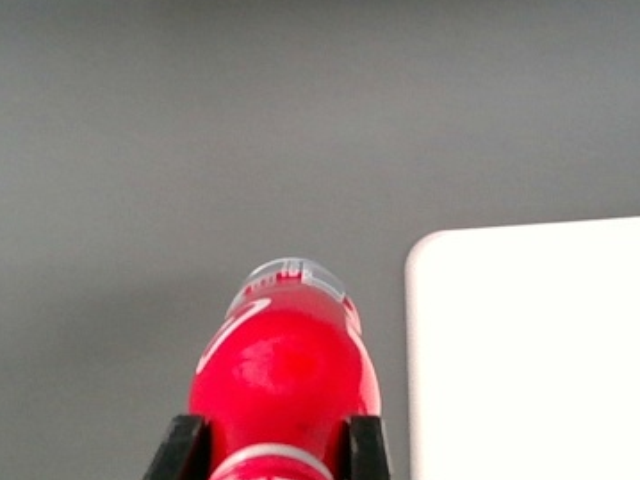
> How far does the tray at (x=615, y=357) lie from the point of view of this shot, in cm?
61.9 cm from the camera.
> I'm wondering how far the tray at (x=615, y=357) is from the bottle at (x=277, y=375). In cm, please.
Looks like 54.1 cm.
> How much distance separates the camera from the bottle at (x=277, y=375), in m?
Depth: 0.158 m.
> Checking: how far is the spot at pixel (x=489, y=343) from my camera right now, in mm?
601 mm, roughly.
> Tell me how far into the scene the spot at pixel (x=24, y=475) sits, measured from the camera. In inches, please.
I'd estimate 22.6 in.
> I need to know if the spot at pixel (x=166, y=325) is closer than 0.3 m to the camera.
No
